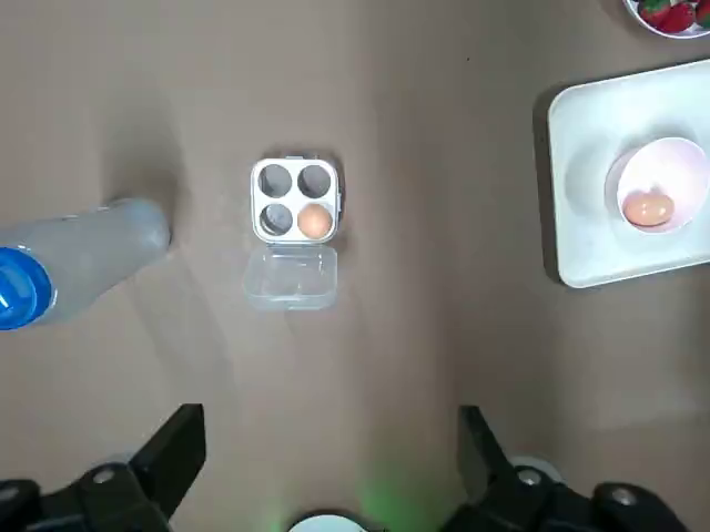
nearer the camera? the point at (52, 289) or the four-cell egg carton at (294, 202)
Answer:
The point at (52, 289).
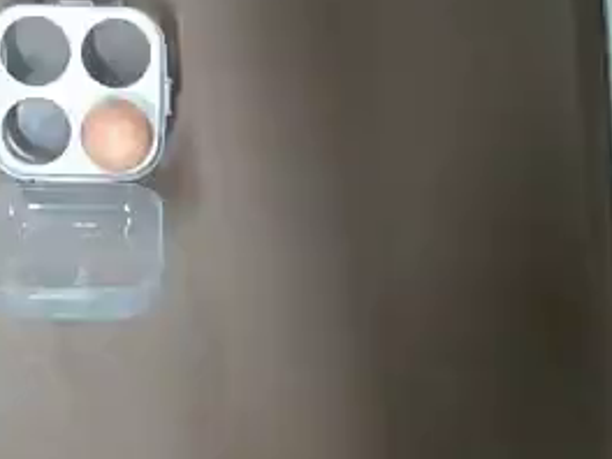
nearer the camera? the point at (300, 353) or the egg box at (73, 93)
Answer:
The egg box at (73, 93).
